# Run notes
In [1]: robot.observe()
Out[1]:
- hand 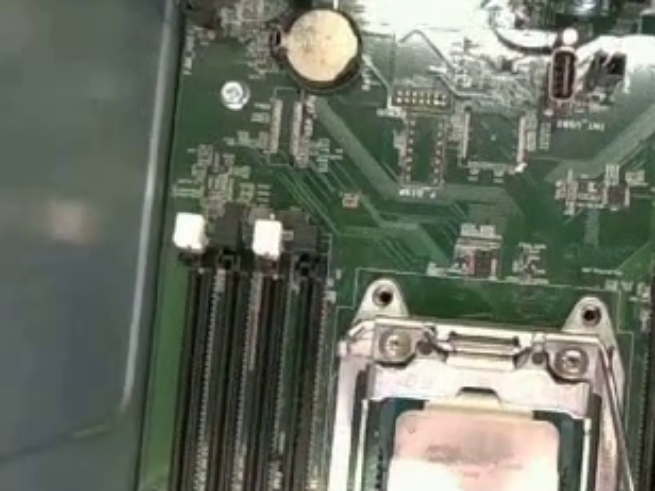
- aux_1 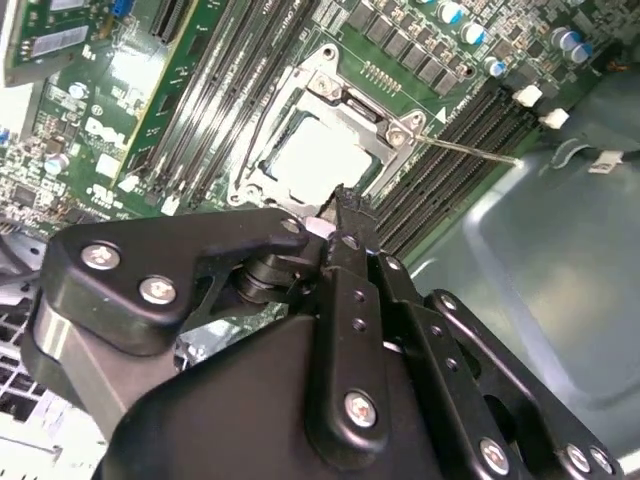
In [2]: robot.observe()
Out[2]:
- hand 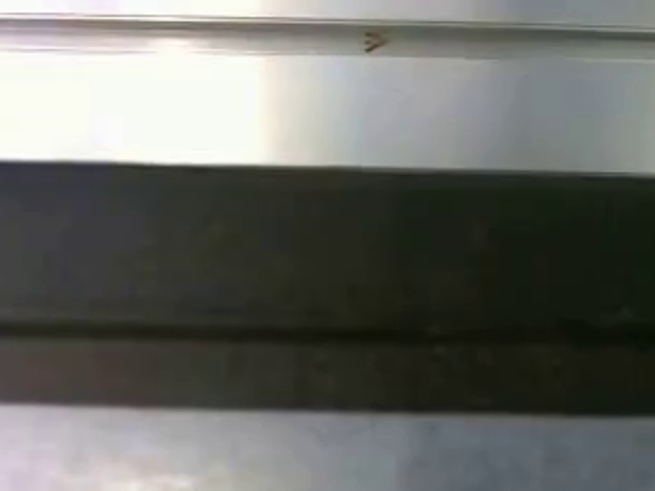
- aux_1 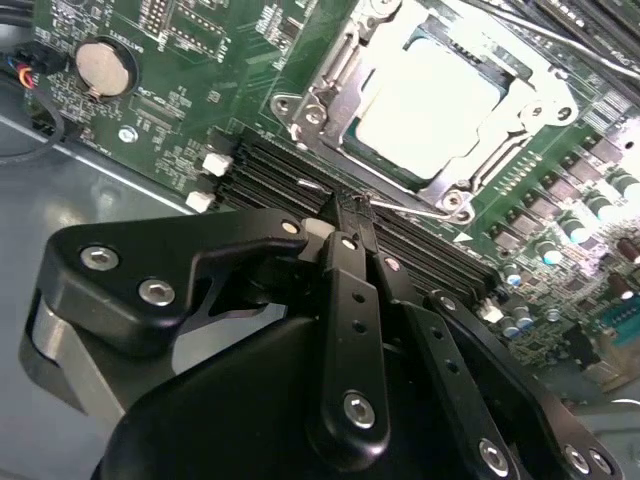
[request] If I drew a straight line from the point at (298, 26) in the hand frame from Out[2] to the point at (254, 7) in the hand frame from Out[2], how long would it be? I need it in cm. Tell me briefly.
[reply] I'd say 1.3cm.
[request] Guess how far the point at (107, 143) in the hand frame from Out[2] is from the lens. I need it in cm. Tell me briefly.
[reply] Estimated at 23.3cm.
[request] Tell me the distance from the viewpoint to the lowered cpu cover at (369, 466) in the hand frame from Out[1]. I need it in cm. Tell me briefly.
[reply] 22.3cm or so.
